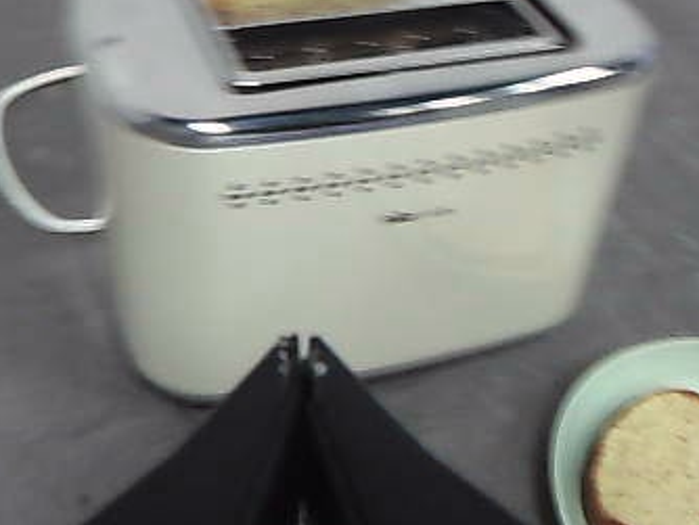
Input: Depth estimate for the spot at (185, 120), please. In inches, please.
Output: 14.0 in or so.
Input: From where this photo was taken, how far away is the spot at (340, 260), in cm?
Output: Roughly 41.6 cm.
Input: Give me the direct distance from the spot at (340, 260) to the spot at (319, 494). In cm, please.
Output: I get 30.9 cm.
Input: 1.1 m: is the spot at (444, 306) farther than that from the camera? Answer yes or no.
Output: no
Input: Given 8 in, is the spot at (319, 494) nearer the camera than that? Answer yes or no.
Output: yes
